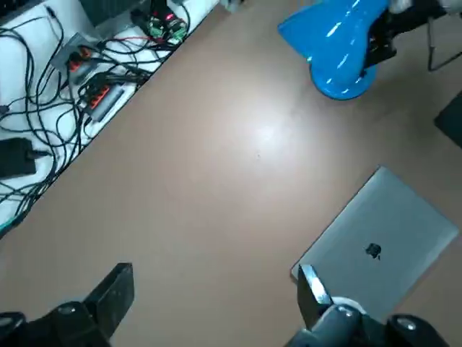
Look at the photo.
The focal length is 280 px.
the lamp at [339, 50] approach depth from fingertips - 0.17 m
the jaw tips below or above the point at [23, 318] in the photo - Above
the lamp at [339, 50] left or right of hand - Right
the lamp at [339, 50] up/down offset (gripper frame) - 0.17 m up
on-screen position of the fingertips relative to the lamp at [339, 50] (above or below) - Below
